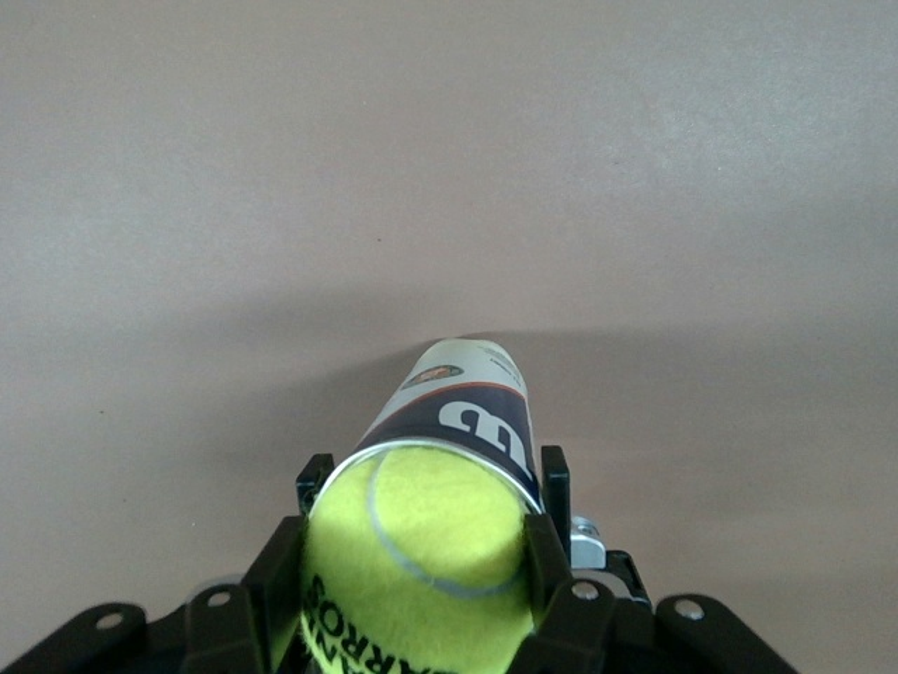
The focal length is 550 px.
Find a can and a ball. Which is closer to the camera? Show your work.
Can: at (459, 403), depth ≈ 17.5 cm
Ball: at (416, 589), depth ≈ 12.2 cm
Compare the depths: 12.2 < 17.5
Closer: ball
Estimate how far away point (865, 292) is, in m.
0.33
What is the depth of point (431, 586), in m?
0.12
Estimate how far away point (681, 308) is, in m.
0.34
